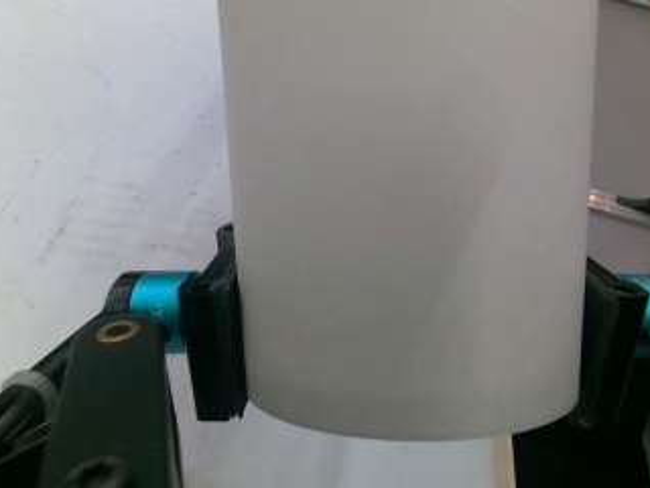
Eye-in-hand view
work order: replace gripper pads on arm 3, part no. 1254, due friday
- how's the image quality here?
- it's a bit soft and grainy, with dull, muted lighting.
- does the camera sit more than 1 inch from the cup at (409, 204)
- yep
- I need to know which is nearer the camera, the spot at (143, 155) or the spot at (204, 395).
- the spot at (204, 395)
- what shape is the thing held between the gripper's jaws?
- a smooth cylinder
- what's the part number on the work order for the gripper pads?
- the part number is 1254.
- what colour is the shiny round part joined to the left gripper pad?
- it's a bright teal blue.
